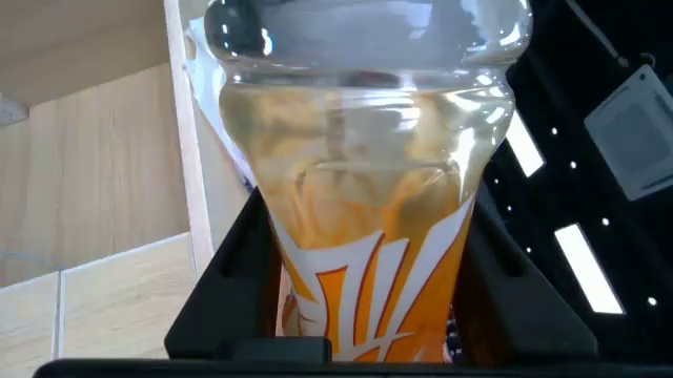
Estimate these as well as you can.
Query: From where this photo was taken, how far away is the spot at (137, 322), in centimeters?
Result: 29.4cm
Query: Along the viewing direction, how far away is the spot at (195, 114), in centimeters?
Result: 36.4cm
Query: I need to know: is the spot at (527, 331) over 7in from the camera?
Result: no
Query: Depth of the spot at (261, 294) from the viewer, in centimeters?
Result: 7.7cm
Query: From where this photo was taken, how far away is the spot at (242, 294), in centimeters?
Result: 7.6cm
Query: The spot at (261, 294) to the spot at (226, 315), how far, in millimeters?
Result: 9mm
